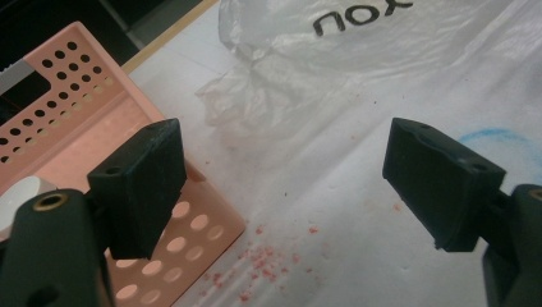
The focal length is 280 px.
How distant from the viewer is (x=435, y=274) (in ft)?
0.40

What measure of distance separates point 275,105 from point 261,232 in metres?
0.10

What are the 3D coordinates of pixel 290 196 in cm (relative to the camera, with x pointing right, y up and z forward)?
(1.3, -2.6, 17.0)

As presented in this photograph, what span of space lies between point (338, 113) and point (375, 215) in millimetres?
79

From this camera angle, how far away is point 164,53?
0.36 m

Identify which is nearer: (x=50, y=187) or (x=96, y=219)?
(x=96, y=219)

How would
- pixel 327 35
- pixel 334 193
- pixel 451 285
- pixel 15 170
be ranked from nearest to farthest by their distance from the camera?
pixel 451 285, pixel 334 193, pixel 327 35, pixel 15 170

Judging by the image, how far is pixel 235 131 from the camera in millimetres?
223

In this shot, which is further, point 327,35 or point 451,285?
point 327,35

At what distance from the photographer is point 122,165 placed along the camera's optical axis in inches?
2.84

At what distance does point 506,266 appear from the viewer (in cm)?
6.3

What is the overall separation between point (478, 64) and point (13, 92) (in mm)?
1988

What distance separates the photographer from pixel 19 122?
0.947 feet

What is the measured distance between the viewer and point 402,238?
13.4 centimetres

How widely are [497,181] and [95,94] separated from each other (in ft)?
1.19

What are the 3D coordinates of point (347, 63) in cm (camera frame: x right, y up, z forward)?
(6.1, 7.2, 22.0)

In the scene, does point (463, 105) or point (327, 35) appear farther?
point (327, 35)

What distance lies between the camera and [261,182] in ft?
0.60

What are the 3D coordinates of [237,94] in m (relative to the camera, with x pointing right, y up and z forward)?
(-0.030, 0.054, 0.251)

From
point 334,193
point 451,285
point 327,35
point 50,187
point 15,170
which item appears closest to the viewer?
point 451,285

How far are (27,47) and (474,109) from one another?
186.2 cm

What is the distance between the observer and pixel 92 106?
317 millimetres

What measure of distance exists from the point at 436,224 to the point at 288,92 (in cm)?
16.6
